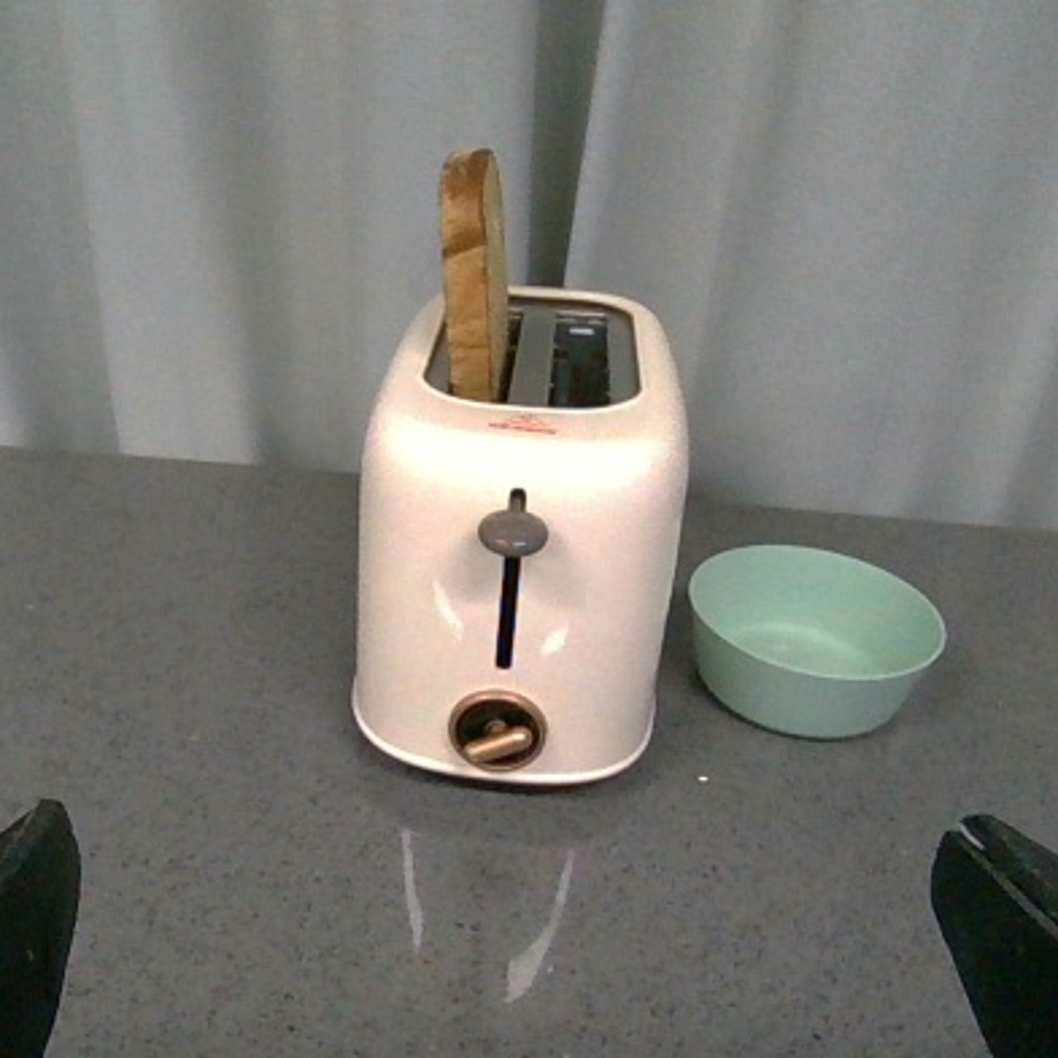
Suppose the mint-green bowl seen at (819, 643) gets bumped rightward in the photo. Does that move it toward the centre? No
If the robot turns its camera a little to the right, does the mint-green bowl seen at (819, 643) move toward the middle of the view? Yes
